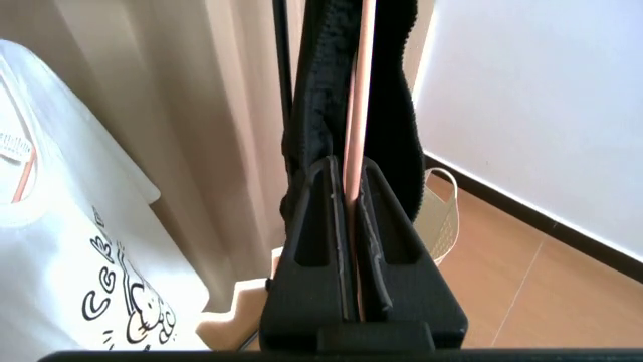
(1) What's the distance to pixel x=517, y=276 from the camera position? Use a full sentence.
Solution: From the viewpoint of this photo, pixel x=517, y=276 is 130.2 cm away.
(2) What's the distance to pixel x=460, y=102 from the camera position? Use a full sentence.
Solution: From the viewpoint of this photo, pixel x=460, y=102 is 143.7 cm away.
(3) What's the distance to pixel x=150, y=238 from the camera position? Use a full sentence.
Solution: From the viewpoint of this photo, pixel x=150, y=238 is 63.5 cm away.
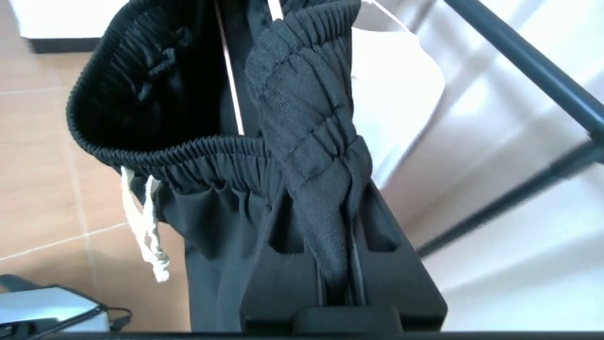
(4) What's the distance to pixel x=529, y=70 from the camera position? Use a full sentence.
Solution: From the viewpoint of this photo, pixel x=529, y=70 is 31.8 cm away.
(5) What's the distance to pixel x=82, y=298 from the camera position? Use a full sentence.
Solution: From the viewpoint of this photo, pixel x=82, y=298 is 80.3 cm away.
(6) What's the distance to pixel x=371, y=88 from the camera position? Use a full sentence.
Solution: From the viewpoint of this photo, pixel x=371, y=88 is 60.8 cm away.
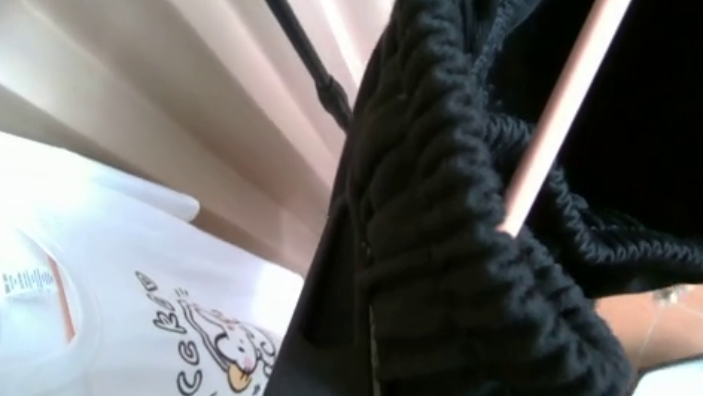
(7) What's the distance to pixel x=124, y=93 from the camera position? Use a full sentence.
Solution: From the viewpoint of this photo, pixel x=124, y=93 is 68.8 cm away.
(8) What's the distance to pixel x=198, y=58 from the camera position? Use a full sentence.
Solution: From the viewpoint of this photo, pixel x=198, y=58 is 74.2 cm away.
(9) What's the distance to pixel x=325, y=151 from the camera position? Use a full sentence.
Solution: From the viewpoint of this photo, pixel x=325, y=151 is 113.7 cm away.
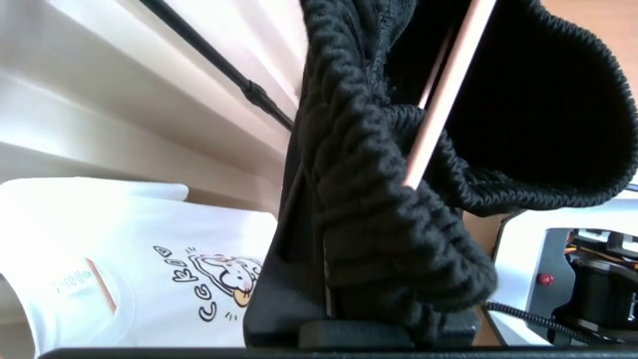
(10) What's the distance to pixel x=53, y=222 from the camera position? Use a full sentence.
Solution: From the viewpoint of this photo, pixel x=53, y=222 is 44.7 cm away.
(11) What's the distance to pixel x=497, y=301 from the camera position? Use a full sentence.
Solution: From the viewpoint of this photo, pixel x=497, y=301 is 83.5 cm away.
(12) What's the distance to pixel x=253, y=187 from the camera position? Use a full sentence.
Solution: From the viewpoint of this photo, pixel x=253, y=187 is 111.6 cm away.
